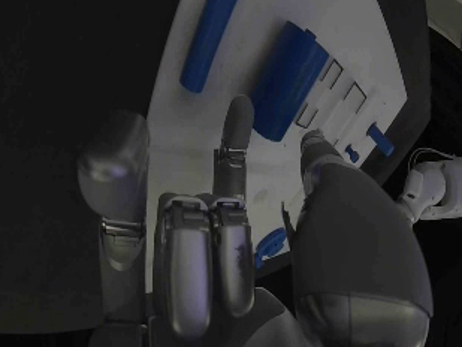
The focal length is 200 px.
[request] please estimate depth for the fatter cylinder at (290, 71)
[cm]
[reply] 11.3 cm.
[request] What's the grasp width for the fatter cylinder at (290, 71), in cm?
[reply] Close to 3.1 cm.
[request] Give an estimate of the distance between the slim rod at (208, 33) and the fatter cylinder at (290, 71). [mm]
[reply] Close to 51 mm.
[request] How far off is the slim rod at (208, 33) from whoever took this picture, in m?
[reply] It's 0.089 m away.
